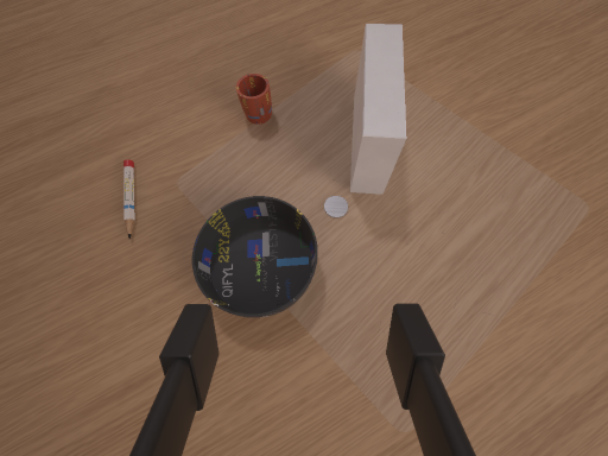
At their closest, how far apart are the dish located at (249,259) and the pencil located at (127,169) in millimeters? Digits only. 87
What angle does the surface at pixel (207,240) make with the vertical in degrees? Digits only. 6
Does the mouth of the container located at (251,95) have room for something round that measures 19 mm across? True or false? True.
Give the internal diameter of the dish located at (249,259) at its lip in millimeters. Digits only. 107
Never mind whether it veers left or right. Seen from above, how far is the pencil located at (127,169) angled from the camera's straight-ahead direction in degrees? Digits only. 8
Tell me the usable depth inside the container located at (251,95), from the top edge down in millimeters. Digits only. 38
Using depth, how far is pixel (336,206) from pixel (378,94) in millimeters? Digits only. 116
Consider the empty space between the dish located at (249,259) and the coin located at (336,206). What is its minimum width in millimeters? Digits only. 34
